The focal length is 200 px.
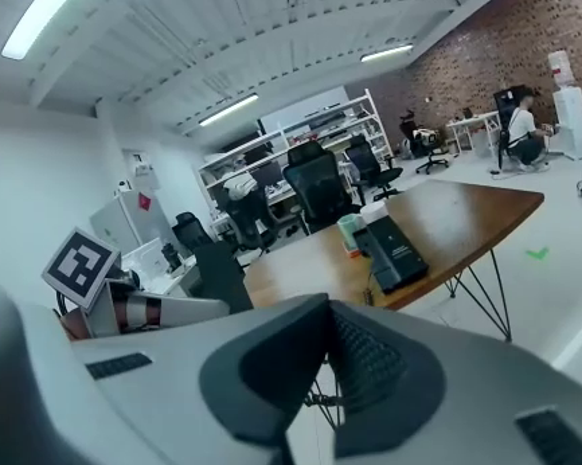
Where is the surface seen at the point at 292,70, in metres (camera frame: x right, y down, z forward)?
(-0.081, -2.975, 3.053)

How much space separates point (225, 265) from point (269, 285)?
0.443 meters

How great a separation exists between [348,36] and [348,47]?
42.4 cm

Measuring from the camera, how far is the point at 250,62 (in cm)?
238.4

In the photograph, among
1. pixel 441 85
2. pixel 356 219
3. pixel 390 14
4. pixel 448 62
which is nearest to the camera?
pixel 356 219

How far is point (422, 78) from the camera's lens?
290.4cm

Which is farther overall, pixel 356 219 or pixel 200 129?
pixel 200 129

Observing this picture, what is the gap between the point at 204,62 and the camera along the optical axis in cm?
198.8

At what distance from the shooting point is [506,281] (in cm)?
75.3

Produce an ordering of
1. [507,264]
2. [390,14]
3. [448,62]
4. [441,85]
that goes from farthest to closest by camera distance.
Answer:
[441,85] > [448,62] > [390,14] > [507,264]

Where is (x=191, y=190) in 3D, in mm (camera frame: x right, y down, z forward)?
(-1785, -702, 3466)

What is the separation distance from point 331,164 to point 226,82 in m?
2.566

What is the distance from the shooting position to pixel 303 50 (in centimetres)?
241.5

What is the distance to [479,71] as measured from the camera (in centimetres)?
164.5

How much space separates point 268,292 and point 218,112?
10.732 feet

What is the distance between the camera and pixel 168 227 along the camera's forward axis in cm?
202.1

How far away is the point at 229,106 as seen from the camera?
2852 millimetres

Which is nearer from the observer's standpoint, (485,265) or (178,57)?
(485,265)

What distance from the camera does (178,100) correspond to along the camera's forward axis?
267.8cm

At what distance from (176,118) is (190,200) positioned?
1.644m

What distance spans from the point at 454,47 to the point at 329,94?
2.667 meters

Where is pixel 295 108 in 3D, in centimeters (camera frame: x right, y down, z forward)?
(1.4, -264.0, 383.7)

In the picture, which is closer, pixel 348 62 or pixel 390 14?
pixel 390 14
